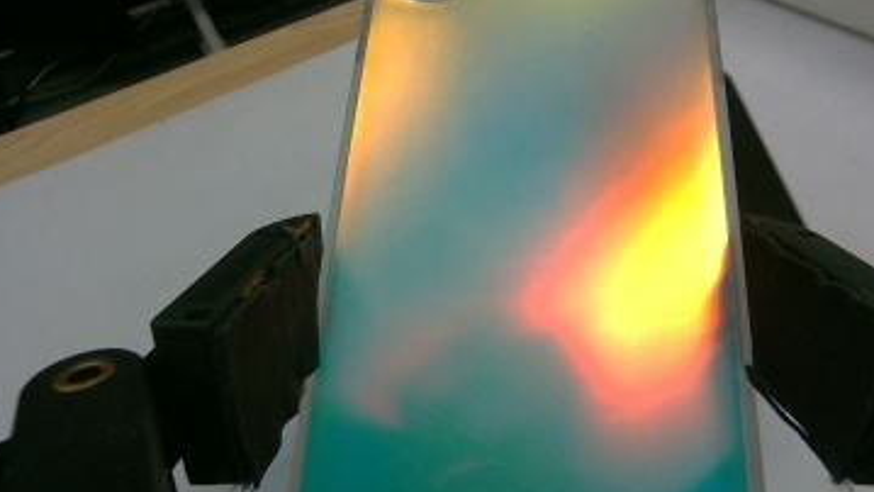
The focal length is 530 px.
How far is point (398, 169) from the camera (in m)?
0.089
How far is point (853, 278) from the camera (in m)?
0.067
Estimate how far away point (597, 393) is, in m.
0.082
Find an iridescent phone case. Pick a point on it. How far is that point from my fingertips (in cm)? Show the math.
Where the fingertips would meet: at (522, 264), depth ≈ 11.4 cm
Iridescent phone case: at (534, 266), depth ≈ 8.5 cm
Forward = object depth - fingertip depth = 8.5 - 11.4 = -2.9 cm
Right of the fingertips ≈ 0.0 cm
Down from the fingertips ≈ -0.2 cm
Total distance = √(forward² + right² + down²) = √((-2.9)² + 0.0² + (-0.2)²) = 2.9 cm
